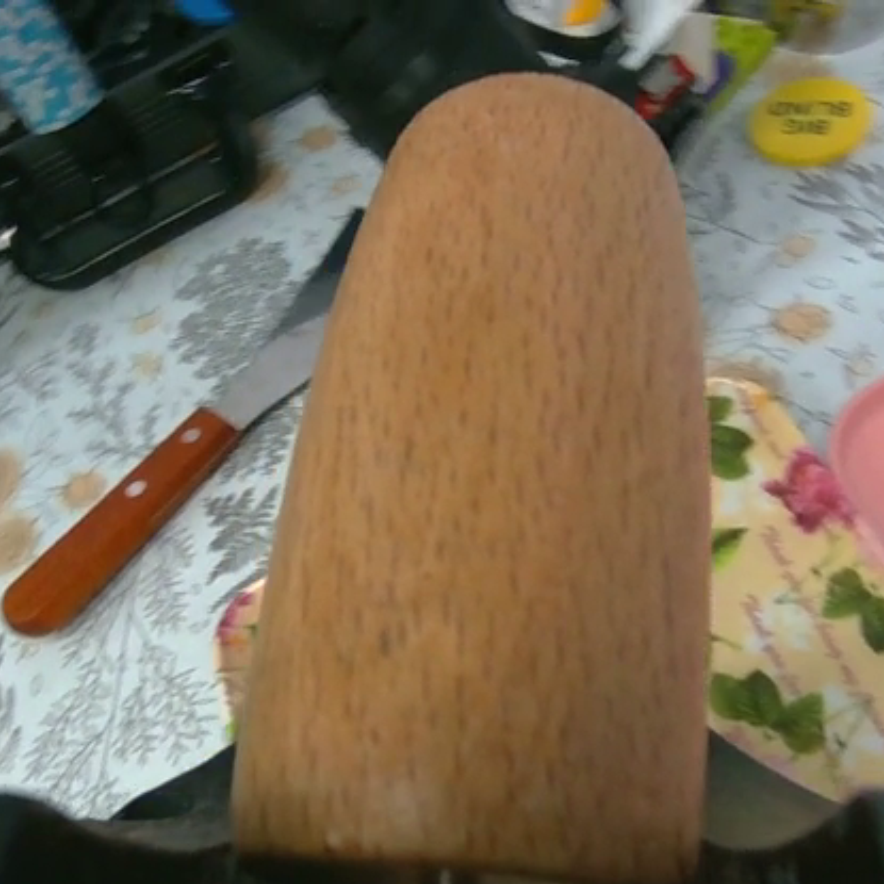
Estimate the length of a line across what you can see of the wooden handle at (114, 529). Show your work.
Actual size ≈ 11.3 cm
Edges: (16, 629), (225, 419)
Apparent size = √((225 − 16)² + (629 − 419)²) = 296 px
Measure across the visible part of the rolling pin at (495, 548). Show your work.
Actual size ≈ 3.3 cm
Edges: (276, 535), (708, 562)
Apparent size = √((708 − 276)² + (562 − 535)²) = 433 px
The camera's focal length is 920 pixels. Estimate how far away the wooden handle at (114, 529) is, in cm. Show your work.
Depth = focal length × actual size ÷ apparent size = 920 × 11.3 ÷ 296 = 35.1 cm
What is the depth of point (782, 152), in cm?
38.4
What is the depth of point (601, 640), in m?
0.063
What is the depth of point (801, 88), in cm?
39.9
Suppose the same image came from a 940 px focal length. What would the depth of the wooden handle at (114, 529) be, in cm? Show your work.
Depth = focal length × actual size ÷ apparent size = 940 × 11.3 ÷ 296 = 35.9 cm
